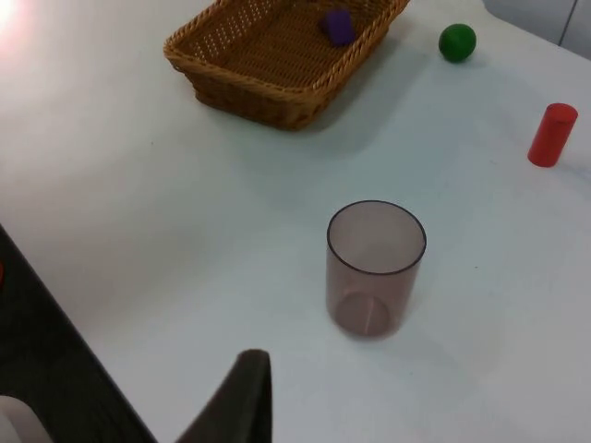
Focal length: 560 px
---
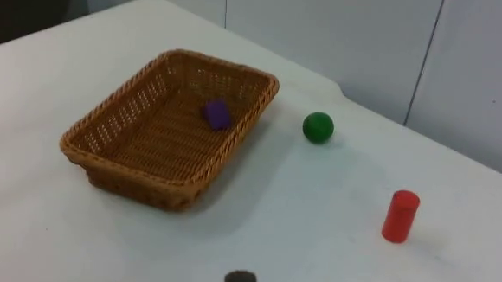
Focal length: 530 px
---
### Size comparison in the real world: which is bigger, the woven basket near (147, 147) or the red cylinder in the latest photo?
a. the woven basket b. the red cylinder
a.

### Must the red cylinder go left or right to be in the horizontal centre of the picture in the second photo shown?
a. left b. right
a.

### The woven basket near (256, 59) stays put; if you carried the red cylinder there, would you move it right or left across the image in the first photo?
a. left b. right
a.

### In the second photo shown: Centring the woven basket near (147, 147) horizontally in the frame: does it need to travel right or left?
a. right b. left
a.

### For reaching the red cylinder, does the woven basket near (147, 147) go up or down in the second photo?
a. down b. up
a.

